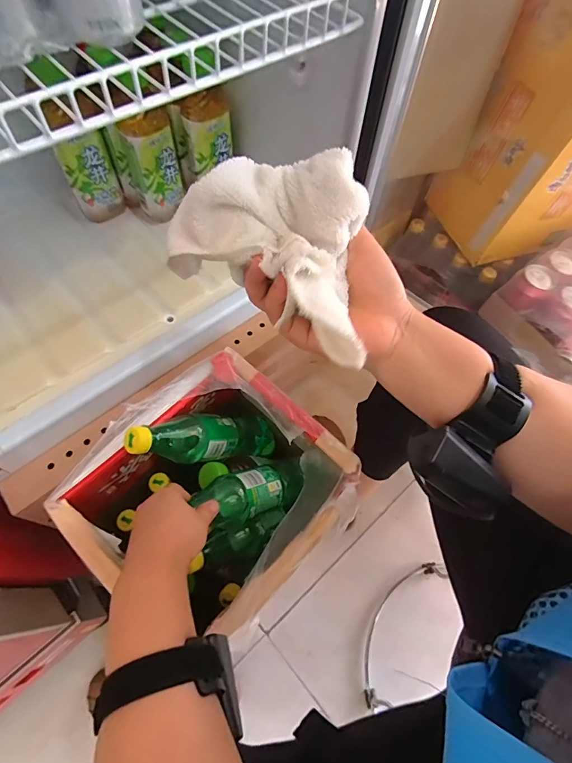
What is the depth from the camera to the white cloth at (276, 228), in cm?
24.5
